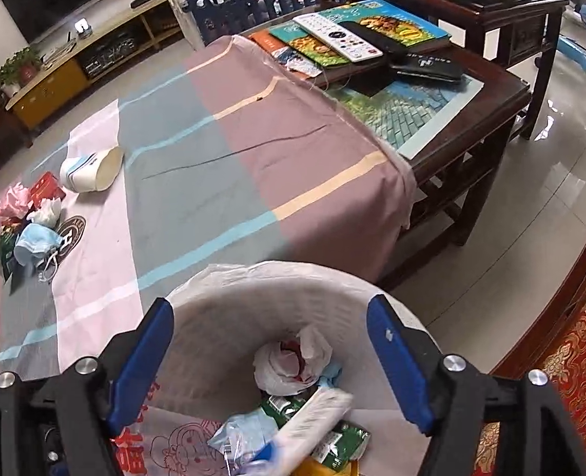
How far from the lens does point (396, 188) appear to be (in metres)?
0.297

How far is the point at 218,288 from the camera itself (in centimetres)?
25.6

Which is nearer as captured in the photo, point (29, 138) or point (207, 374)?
point (207, 374)

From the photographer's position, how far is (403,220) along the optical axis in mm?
317

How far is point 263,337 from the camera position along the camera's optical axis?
0.335m

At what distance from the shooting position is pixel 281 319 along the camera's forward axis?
0.307 m

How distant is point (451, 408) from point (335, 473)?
27.9 cm

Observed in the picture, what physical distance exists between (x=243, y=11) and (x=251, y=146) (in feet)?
4.693

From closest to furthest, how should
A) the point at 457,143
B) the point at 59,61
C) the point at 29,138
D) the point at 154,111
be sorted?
1. the point at 457,143
2. the point at 154,111
3. the point at 59,61
4. the point at 29,138

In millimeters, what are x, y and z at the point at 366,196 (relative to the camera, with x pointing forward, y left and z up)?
(292, -69, 39)

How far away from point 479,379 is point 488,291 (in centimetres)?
72.3

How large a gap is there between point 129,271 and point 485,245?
78.2cm

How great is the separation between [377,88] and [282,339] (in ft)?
1.110

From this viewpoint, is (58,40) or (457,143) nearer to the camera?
(457,143)

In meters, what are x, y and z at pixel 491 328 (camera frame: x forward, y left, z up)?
(0.600, -0.457, -0.213)

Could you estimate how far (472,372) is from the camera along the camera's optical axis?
71 mm

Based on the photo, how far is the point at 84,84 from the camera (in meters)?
1.744

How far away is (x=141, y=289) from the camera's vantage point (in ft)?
0.941

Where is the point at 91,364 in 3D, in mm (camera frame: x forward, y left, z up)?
(68, 54, -36)

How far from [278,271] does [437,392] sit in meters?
0.189

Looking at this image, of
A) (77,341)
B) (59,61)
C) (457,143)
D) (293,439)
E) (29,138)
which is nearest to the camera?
(293,439)

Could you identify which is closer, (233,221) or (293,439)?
(293,439)

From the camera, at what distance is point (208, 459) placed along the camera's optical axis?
26.9 cm
